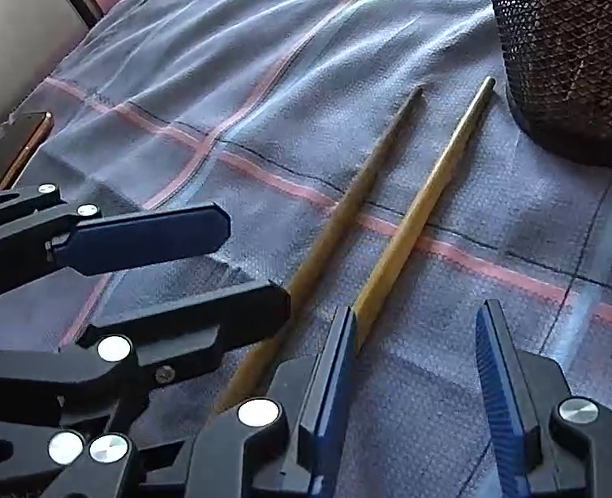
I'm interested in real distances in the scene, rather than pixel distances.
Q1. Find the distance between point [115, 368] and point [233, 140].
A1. 0.137 m

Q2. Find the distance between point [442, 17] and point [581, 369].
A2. 0.171 m

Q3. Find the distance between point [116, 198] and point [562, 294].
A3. 0.200 m

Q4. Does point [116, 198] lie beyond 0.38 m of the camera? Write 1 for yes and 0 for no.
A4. 0

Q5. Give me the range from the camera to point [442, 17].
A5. 0.207 m

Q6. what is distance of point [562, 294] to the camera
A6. 0.120 m

